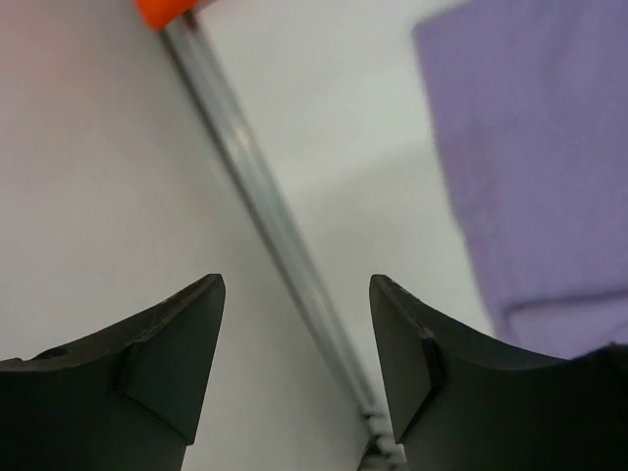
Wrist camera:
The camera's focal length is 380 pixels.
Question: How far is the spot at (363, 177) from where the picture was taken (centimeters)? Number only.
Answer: 29.6

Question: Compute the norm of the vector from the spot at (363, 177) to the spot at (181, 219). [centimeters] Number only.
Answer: 18.3

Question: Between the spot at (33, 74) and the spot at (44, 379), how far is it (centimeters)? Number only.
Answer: 33.6

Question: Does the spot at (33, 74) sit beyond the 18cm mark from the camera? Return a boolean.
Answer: true

